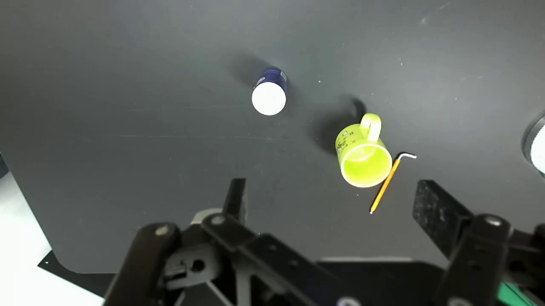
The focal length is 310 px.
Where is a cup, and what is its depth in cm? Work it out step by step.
Location: (364, 155)
Opposite edges: (354, 124), (372, 186)
Size in the image = √((372 - 354)² + (186 - 124)²) = 65 px
Actual size ≈ 12.1 cm
Distance = focal length × actual size / size in the image = 310 × 12.1 / 65 = 57.7 cm
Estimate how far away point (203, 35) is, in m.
0.548
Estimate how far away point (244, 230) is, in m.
0.108
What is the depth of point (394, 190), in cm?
67.2
